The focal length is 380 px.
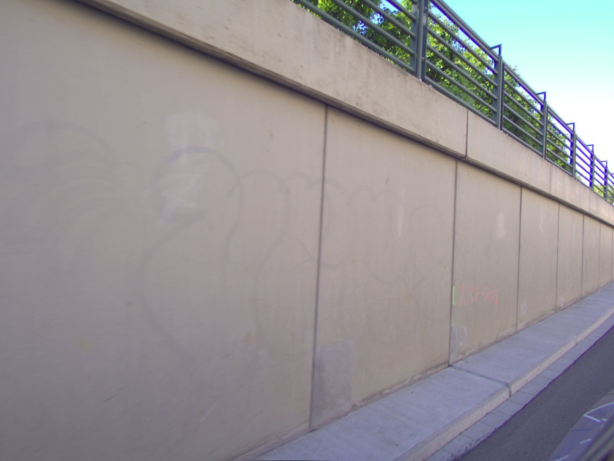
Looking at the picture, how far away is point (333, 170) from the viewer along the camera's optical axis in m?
2.84

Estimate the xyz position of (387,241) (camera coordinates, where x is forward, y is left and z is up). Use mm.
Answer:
(3278, -684, -90)

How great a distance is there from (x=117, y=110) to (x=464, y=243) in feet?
12.0

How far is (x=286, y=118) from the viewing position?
251 cm

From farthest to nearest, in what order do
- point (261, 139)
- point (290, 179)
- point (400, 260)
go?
point (400, 260)
point (290, 179)
point (261, 139)

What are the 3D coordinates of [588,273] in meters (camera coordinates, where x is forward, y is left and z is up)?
(8.44, -6.00, -0.87)

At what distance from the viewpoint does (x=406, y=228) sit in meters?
3.46

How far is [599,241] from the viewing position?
9268 millimetres

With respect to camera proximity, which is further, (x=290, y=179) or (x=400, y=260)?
(x=400, y=260)

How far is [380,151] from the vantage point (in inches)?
125

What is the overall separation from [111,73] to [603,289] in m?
11.1

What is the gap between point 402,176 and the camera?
11.3 feet

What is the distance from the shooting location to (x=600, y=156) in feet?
31.6

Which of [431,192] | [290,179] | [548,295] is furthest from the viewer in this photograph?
[548,295]

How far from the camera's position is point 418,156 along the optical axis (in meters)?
3.58

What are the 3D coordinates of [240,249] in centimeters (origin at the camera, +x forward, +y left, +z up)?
(226, 40, -11)

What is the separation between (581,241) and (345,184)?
23.4 feet

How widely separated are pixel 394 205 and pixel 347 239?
0.65m

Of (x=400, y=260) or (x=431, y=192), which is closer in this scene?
(x=400, y=260)

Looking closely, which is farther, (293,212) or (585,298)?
(585,298)

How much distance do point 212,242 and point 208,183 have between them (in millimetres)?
321

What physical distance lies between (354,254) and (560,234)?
5.48 m

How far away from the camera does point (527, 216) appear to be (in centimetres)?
565
